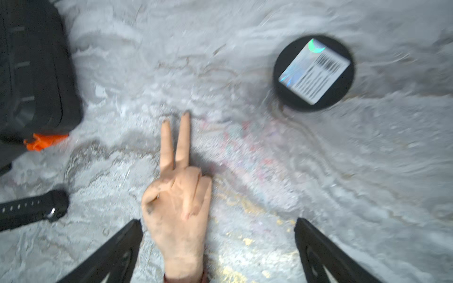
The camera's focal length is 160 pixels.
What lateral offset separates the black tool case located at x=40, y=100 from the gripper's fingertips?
10.9 in left or so.
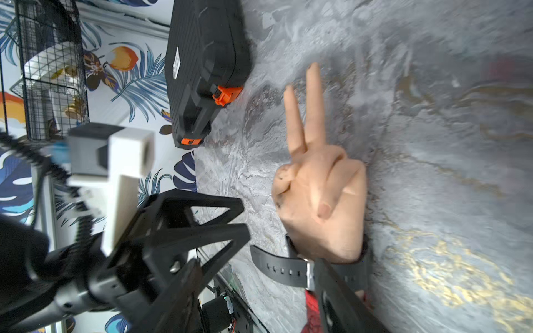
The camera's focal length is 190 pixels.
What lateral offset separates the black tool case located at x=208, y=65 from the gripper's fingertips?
3.1 in left or so.
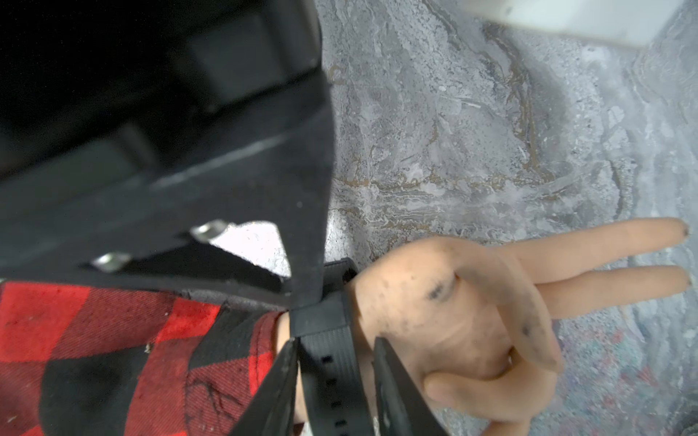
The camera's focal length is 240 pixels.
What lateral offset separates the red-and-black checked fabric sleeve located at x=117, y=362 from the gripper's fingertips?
4.1 in left or so.
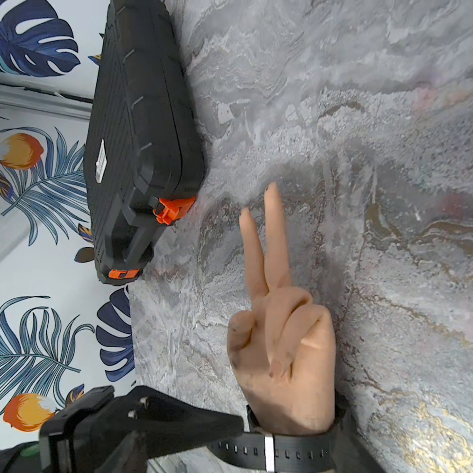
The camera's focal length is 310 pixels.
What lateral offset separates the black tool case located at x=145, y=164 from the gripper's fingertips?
4.3 in left or so.
